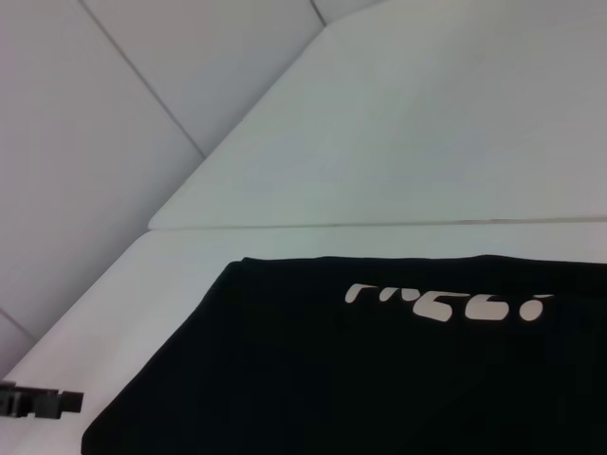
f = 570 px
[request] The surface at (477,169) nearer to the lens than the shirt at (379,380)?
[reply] No
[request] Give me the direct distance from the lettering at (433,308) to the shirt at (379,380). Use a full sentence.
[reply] Taking depth into account, the lettering at (433,308) and the shirt at (379,380) are 2.5 inches apart.
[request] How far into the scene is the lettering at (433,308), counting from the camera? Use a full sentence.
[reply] Measured from the camera, the lettering at (433,308) is 15.7 inches away.
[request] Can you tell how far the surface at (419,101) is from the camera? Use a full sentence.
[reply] The surface at (419,101) is at a depth of 26.5 inches.
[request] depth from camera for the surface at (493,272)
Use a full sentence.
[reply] Looking through the camera, the surface at (493,272) is about 15.8 inches away.
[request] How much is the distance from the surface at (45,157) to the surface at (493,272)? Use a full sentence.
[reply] The real-world distance between the surface at (45,157) and the surface at (493,272) is approximately 26.1 inches.
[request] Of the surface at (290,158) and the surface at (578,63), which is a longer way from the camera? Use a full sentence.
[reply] Of the two, the surface at (290,158) and the surface at (578,63), the farther is the surface at (290,158).
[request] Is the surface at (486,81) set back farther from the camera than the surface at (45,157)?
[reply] No
